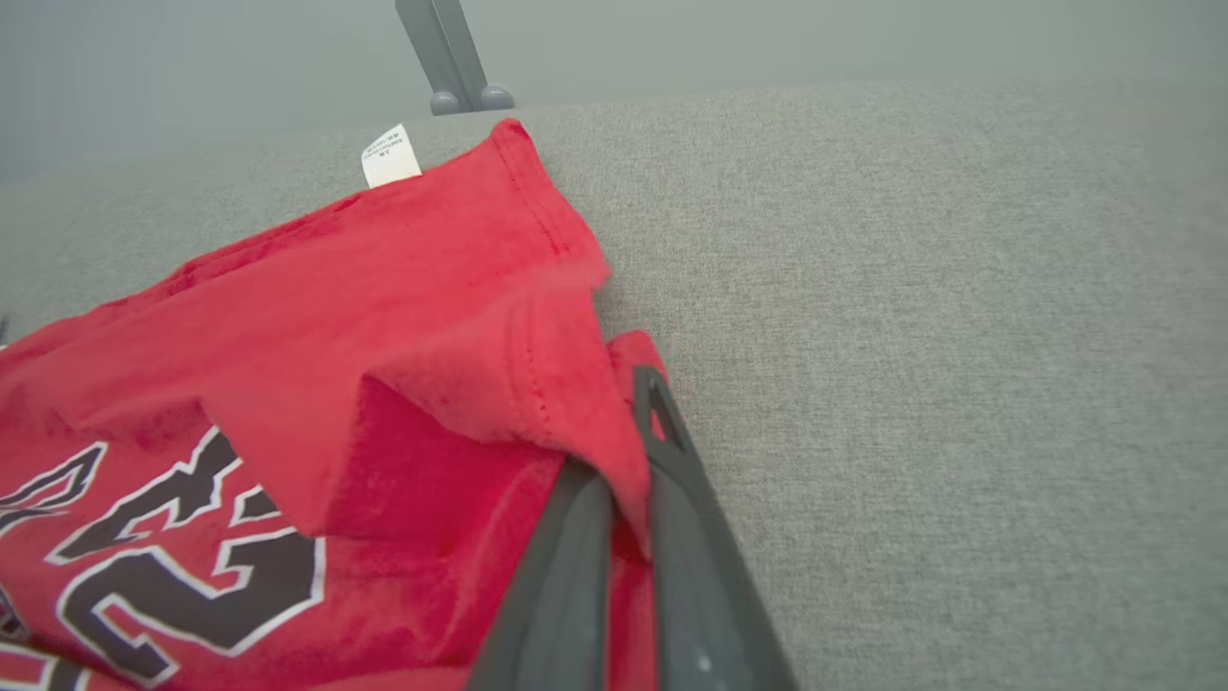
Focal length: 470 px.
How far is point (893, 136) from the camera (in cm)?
23.5
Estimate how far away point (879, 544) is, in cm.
13.0
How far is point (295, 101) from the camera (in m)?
0.610
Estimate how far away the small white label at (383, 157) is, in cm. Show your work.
Physical size ≈ 2.6 cm
Endpoints: (361, 165), (411, 148)
Apparent size = √((411 − 361)² + (165 − 148)²) = 53 px
Depth = focal length × physical size / apparent size = 470 × 2.6 / 53 = 23.1 cm
